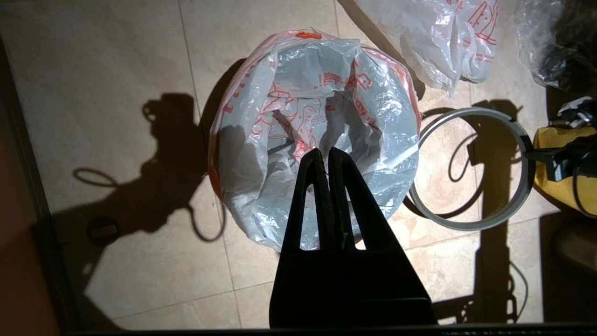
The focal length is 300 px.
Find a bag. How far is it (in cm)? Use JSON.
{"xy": [320, 94], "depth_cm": 41.5}
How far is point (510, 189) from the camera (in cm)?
74.9
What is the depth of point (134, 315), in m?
0.623
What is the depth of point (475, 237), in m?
0.746
